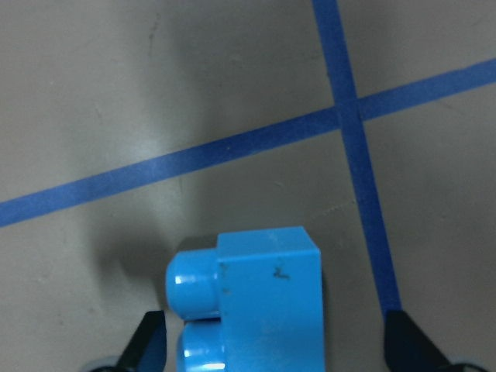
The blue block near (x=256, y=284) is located 4 cm from the end effector's fingertips.
